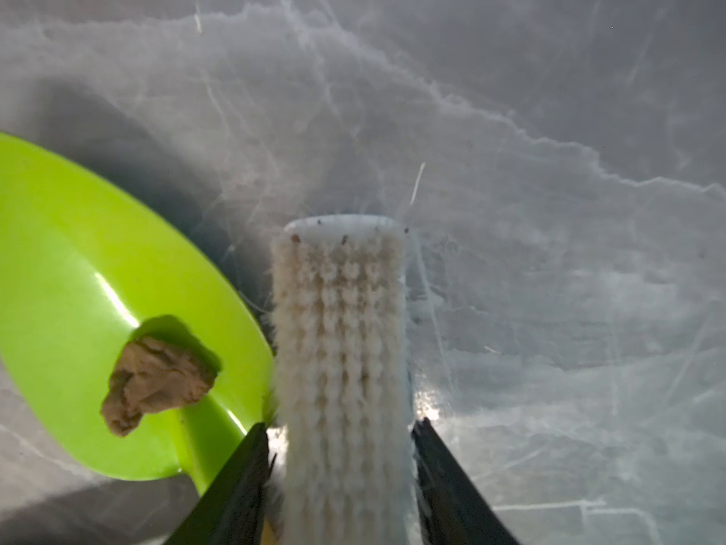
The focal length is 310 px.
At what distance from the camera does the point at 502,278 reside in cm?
9.8

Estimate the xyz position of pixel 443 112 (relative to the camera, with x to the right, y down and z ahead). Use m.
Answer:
(0.022, -0.042, 0.086)

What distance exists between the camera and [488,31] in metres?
0.08

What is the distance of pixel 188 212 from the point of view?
0.09 meters

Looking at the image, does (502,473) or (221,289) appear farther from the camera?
(502,473)

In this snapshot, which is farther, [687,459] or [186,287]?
[687,459]

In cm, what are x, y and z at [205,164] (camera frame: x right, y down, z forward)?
(-4.5, -2.9, 8.3)

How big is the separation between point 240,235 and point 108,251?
0.03 meters

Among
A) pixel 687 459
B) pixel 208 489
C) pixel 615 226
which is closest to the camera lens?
pixel 208 489

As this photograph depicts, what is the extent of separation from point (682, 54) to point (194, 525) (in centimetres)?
16.1

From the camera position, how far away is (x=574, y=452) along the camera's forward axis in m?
0.11

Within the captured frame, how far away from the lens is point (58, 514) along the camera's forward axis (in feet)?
0.34

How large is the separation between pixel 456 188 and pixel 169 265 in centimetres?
8.3

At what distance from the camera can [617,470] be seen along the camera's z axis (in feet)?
0.38

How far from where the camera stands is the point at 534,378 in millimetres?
106

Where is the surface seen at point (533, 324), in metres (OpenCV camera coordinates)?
(0.054, 0.015, 0.102)

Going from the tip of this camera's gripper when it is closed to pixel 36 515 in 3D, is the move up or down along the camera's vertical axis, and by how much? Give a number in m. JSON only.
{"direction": "down", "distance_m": 0.032}

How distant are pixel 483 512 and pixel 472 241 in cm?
6.3

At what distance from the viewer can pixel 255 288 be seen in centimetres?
9.2

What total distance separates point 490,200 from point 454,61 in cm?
3.7

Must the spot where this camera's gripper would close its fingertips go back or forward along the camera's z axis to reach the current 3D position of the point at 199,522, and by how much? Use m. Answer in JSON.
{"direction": "back", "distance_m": 0.037}

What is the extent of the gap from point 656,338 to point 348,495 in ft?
0.36

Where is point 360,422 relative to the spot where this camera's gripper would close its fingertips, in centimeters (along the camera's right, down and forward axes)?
(0.5, -1.4, -2.0)

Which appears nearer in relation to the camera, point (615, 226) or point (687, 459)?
point (615, 226)

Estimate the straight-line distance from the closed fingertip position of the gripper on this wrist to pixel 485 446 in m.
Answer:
0.05

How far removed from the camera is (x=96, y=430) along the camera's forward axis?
0.296 ft

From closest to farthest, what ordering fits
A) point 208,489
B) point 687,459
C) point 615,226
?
point 208,489, point 615,226, point 687,459
